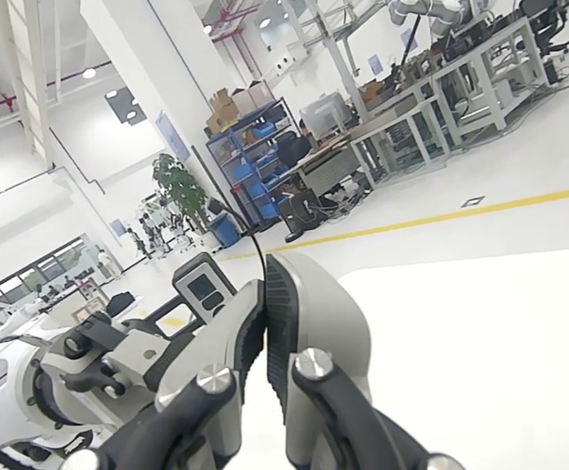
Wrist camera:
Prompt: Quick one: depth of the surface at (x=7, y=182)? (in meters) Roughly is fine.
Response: Approximately 5.99 m.

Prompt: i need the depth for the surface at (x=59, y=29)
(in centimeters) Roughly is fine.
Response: The camera is 530 cm from the surface at (x=59, y=29).

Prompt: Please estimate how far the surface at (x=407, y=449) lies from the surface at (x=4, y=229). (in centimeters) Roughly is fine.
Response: Around 736 cm, point to point.

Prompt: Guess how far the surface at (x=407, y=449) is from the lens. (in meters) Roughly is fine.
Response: Its depth is about 0.07 m.

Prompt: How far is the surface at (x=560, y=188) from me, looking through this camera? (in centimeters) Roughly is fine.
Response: The camera is 215 cm from the surface at (x=560, y=188).

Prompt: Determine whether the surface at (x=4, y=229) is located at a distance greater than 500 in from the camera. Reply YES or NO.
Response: NO

